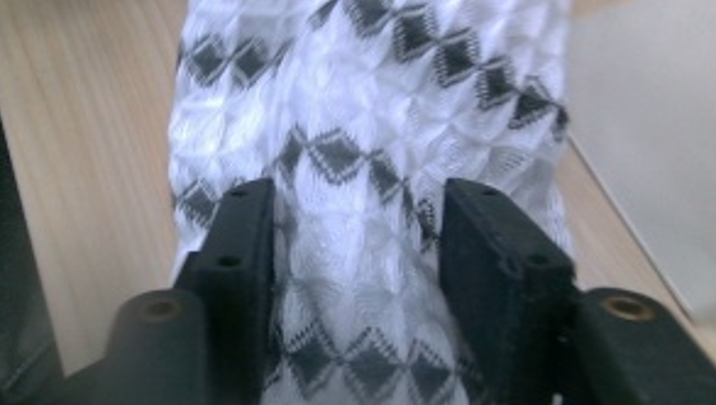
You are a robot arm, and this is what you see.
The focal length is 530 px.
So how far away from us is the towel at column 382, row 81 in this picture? 10.1 cm
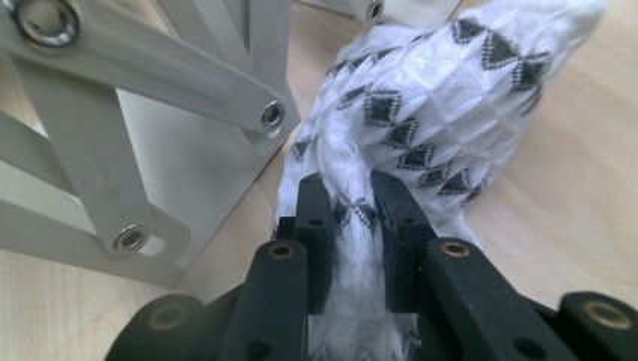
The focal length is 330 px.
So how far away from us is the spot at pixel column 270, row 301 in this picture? 5.6 cm
